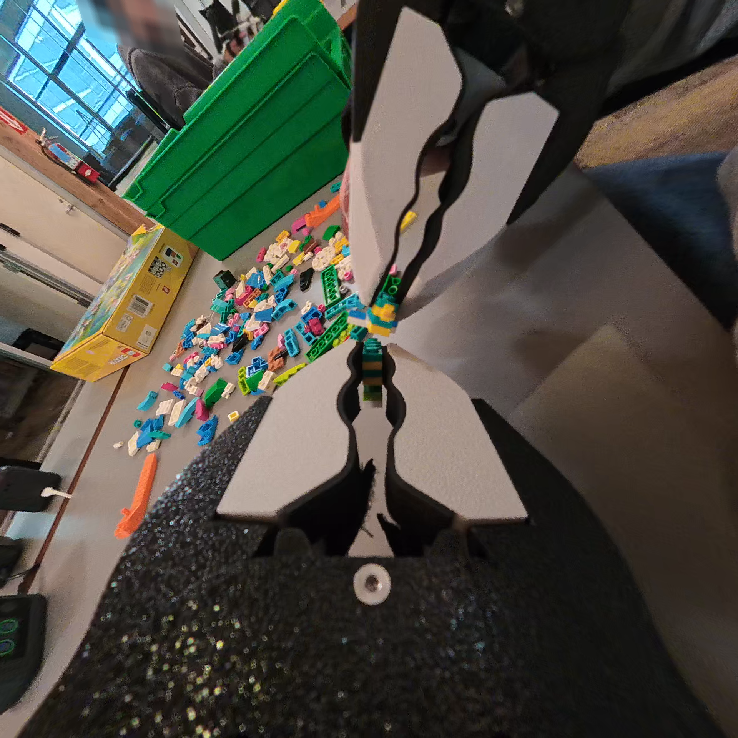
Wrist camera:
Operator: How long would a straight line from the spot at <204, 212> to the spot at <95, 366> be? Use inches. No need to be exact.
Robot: 12 inches
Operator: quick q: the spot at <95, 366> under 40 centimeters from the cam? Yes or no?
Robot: no
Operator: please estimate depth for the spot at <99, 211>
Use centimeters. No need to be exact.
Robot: 285 centimeters
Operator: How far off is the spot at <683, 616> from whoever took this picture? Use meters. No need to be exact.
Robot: 0.09 meters
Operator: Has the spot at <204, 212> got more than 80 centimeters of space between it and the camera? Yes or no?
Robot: no
